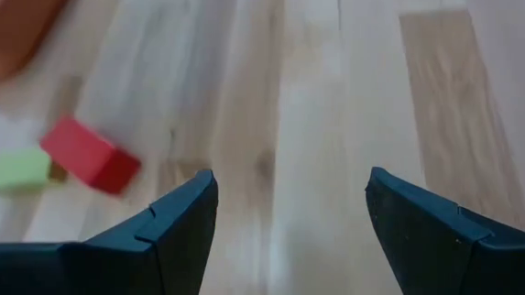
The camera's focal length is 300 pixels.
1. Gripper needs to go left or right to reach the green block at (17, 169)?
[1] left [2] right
1
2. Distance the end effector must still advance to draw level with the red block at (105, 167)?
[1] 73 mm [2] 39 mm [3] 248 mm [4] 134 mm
1
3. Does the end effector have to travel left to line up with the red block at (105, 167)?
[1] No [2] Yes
2
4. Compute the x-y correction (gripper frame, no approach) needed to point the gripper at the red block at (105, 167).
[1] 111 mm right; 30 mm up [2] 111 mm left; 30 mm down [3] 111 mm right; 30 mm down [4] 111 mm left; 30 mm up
2
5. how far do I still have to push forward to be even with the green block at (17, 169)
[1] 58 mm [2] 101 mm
2
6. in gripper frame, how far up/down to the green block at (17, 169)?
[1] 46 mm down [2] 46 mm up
1
